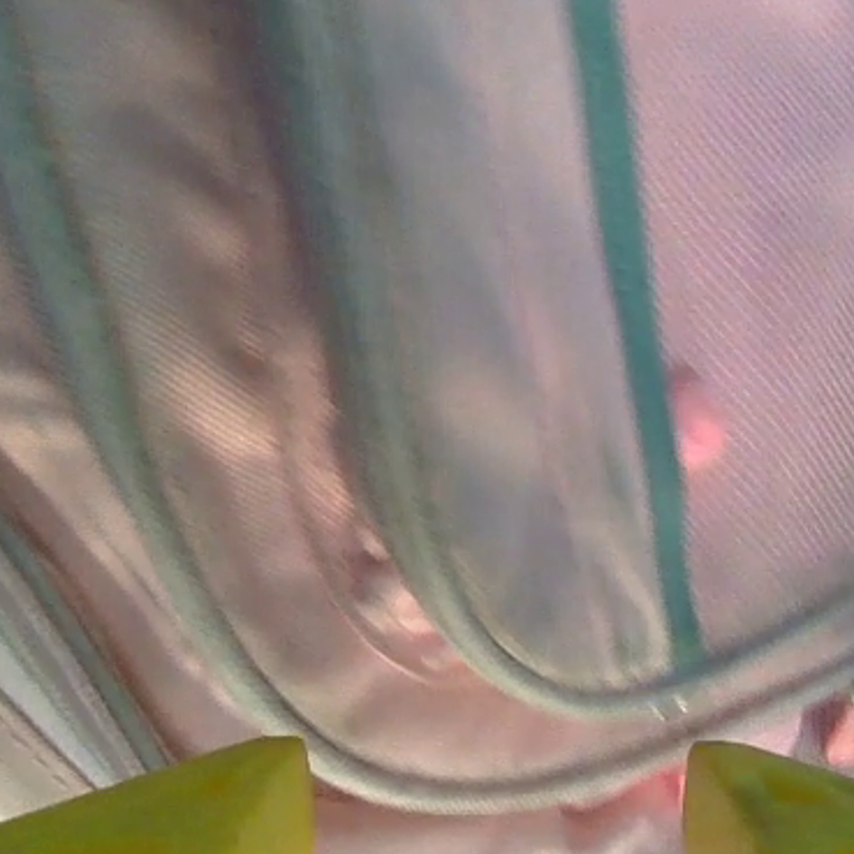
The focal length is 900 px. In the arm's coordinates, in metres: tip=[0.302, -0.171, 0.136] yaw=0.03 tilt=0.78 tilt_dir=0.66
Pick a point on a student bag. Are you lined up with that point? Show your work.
Student bag: pixel (510, 322)
Going straight down, the gripper lands at: (308, 690)
Gap right in the picture ≈ 0.024 m
Gap up in the picture ≈ 0.051 m
Picture right, in the arm's axes = (cos(yaw), sin(yaw)) = (cos(0.03), sin(0.03)) = (1.000, 0.030)
Picture up, in the arm's axes = (-sin(yaw), cos(yaw)) = (-0.030, 1.000)
Move = gap right × picture right + gap up × picture up = 0.024 × (1.000, 0.030) + 0.051 × (-0.030, 1.000) = (0.022, 0.052) m
Goal = tip + move = (0.302, -0.171) + (0.022, 0.052) = (0.324, -0.119) m
Length of the move = √(0.022² + 0.052²) = 0.056 m
Lined up (within 0.02 m)? 0.056 ≥ 0.02, so no
